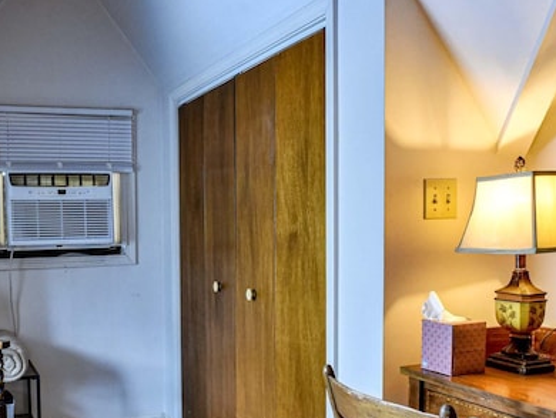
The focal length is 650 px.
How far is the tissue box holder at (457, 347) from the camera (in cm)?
165.8
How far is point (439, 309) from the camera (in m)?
1.735
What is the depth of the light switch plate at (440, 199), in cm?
188.3
